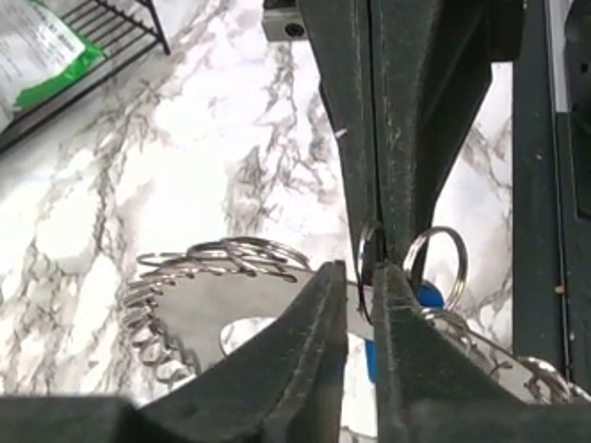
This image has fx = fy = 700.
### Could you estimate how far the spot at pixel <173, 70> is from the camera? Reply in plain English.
The spot at pixel <173, 70> appears at a camera distance of 64.2 centimeters.

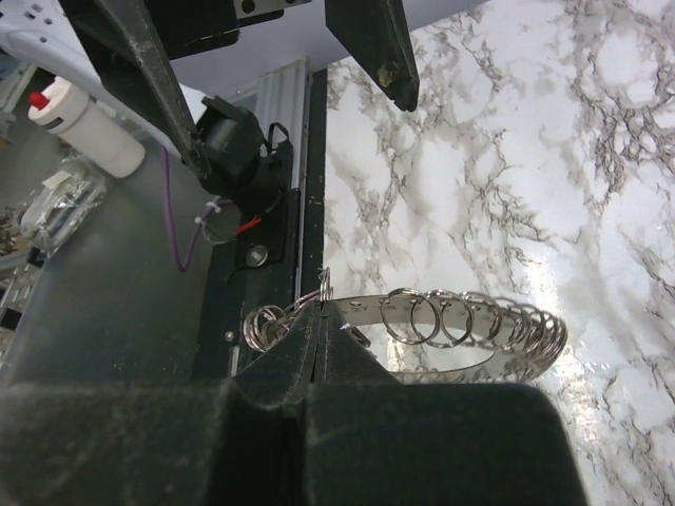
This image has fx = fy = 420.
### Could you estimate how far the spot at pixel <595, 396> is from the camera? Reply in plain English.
The spot at pixel <595, 396> appears at a camera distance of 30.5 centimeters.

